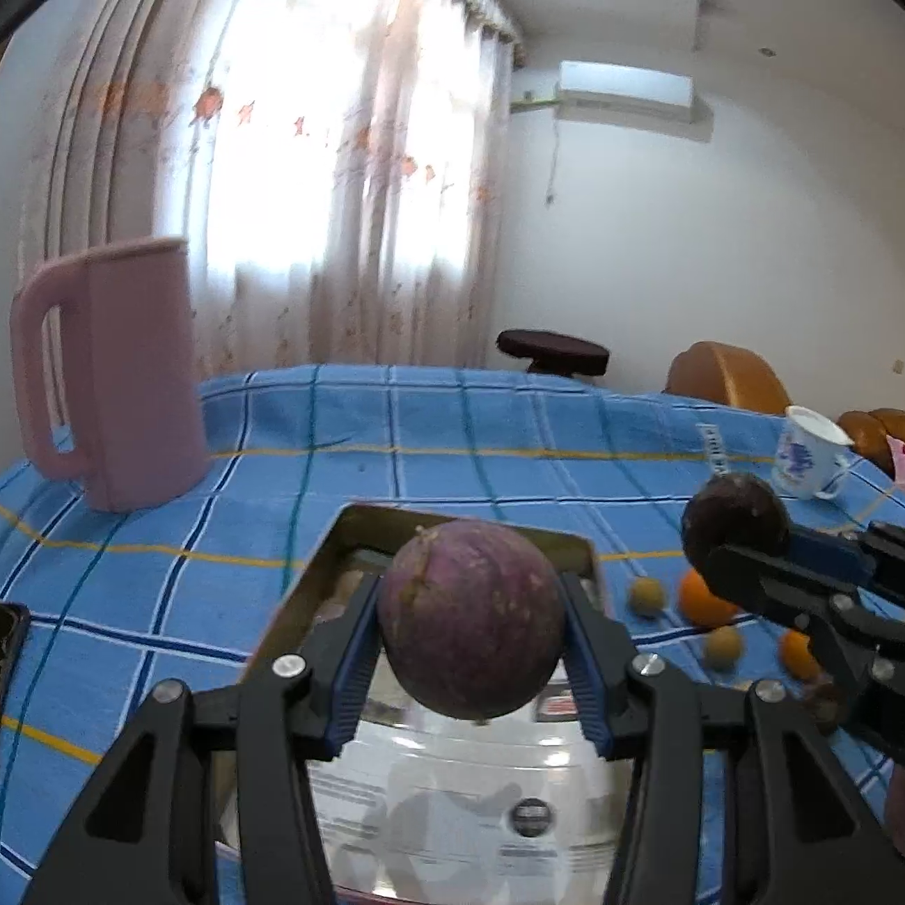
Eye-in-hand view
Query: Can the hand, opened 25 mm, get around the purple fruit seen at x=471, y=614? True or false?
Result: False.
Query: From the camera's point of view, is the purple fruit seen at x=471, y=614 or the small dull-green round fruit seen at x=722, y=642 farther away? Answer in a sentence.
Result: Of the small dull-green round fruit seen at x=722, y=642 and the purple fruit seen at x=471, y=614, the one farther from the camera is the small dull-green round fruit.
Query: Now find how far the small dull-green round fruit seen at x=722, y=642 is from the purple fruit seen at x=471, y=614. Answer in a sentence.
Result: Measured in 3D, the distance from the purple fruit seen at x=471, y=614 to the small dull-green round fruit seen at x=722, y=642 is 202 mm.
